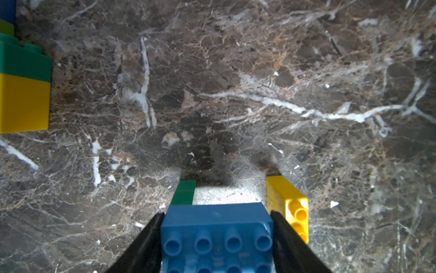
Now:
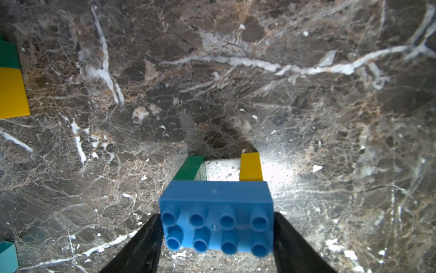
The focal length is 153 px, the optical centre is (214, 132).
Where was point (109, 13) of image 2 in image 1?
[157, 46]
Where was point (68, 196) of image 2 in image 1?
[67, 223]
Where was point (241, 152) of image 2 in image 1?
[266, 184]
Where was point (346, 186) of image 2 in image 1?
[359, 223]
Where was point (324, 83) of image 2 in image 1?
[341, 127]
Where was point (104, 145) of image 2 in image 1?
[125, 167]
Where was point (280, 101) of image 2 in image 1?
[304, 139]
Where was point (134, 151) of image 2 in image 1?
[157, 176]
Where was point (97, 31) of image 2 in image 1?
[142, 59]
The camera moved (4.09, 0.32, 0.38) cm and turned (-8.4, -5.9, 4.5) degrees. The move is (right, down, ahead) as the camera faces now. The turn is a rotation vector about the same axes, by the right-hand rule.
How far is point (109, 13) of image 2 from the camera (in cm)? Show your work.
In image 1: (157, 46)
Lens distortion: small, but non-square pixels can throw off triangulation
Depth by eye ≈ 11.9 cm
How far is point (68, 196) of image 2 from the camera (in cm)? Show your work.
In image 1: (67, 223)
Lens distortion: small, but non-square pixels can throw off triangulation
Depth by eye ≈ 16.5 cm
